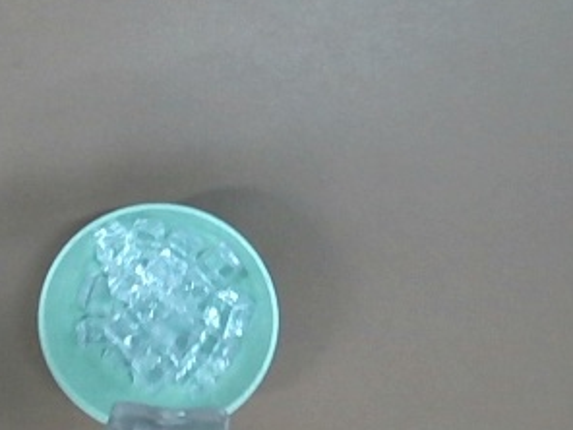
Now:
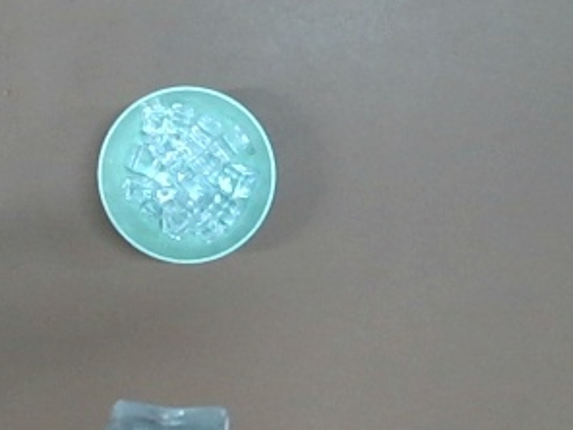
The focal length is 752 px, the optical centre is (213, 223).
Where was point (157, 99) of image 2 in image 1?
[114, 219]
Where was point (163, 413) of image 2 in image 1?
moved
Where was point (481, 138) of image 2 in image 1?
[540, 231]
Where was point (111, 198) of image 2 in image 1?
[59, 347]
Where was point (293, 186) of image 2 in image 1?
[300, 309]
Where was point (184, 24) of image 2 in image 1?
[144, 110]
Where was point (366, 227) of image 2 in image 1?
[398, 354]
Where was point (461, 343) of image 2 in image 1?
out of view
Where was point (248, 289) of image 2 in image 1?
out of view
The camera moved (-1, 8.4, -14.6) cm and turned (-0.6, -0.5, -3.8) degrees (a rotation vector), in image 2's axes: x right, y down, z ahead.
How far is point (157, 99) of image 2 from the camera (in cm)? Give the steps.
In image 1: (114, 219)
Lens distortion: small
With the camera's turn undone = (114, 219) rotated by (0.6, 0.5, 3.8) degrees = (121, 205)
Disparity in y = 205 − 99 = 106 px
Pixels from centre = 205 − 223 = -18 px
Depth = (focal length × move down − pixels from centre × move ahead) / disparity = (752 × 8.4 − (-18) × (-14.6)) / 106 = (6316.8 − 262.8) / 106 = 6054 / 106 = 57.1 cm
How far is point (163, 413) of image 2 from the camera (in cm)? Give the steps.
In image 1: it moved, so can't triangulate
Depth by eye ≈ 15.7 cm
